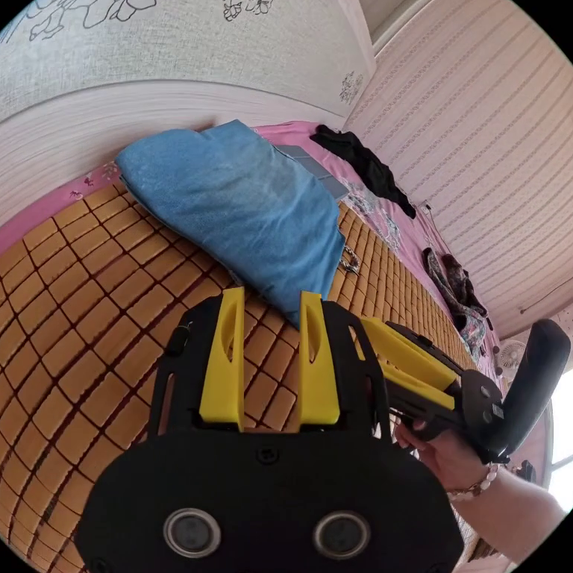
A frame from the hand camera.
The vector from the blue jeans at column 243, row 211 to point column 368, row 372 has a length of 17.9 cm.
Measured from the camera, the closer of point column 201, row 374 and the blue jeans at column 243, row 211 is point column 201, row 374.
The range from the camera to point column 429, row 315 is 42.7 cm.
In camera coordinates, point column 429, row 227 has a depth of 100.8 cm.
